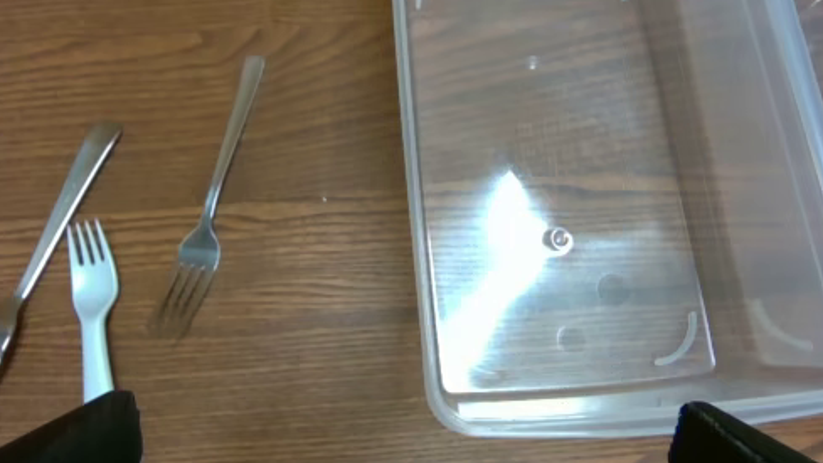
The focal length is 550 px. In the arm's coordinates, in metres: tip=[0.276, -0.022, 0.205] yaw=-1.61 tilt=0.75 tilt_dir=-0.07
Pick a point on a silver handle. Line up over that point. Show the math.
Silver handle: at (101, 137)
Where the gripper would land: (393, 400)
Gap right in the image ≈ -0.182 m
Gap up in the image ≈ 0.152 m
Image right, in the arm's axes = (cos(yaw), sin(yaw)) = (cos(-1.61), sin(-1.61)) = (-0.039, -0.999)
Image up, in the arm's axes = (-sin(yaw), cos(yaw)) = (0.999, -0.039)
Move = gap right × image right + gap up × image up = -0.182 × (-0.039, -0.999) + 0.152 × (0.999, -0.039) = (0.159, 0.176) m
Goal = tip + move = (0.276, -0.022) + (0.159, 0.176) = (0.435, 0.154) m
Length of the move = √(0.159² + 0.176²) = 0.237 m
Lined up before the move (within 0.02 m)? 0.237 ≥ 0.02, so no
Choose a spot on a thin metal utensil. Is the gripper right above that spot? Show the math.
Thin metal utensil: at (199, 248)
Where the gripper would land: (393, 400)
Gap right in the image ≈ -0.114 m
Gap up in the image ≈ 0.083 m
Image right, in the arm's axes = (cos(yaw), sin(yaw)) = (cos(-1.61), sin(-1.61)) = (-0.039, -0.999)
Image up, in the arm's axes = (-sin(yaw), cos(yaw)) = (0.999, -0.039)
Move = gap right × image right + gap up × image up = -0.114 × (-0.039, -0.999) + 0.083 × (0.999, -0.039) = (0.087, 0.111) m
Goal = tip + move = (0.276, -0.022) + (0.087, 0.111) = (0.363, 0.089) m
Length of the move = √(0.087² + 0.111²) = 0.141 m
Lined up (within 0.02 m)? 0.141 ≥ 0.02, so no
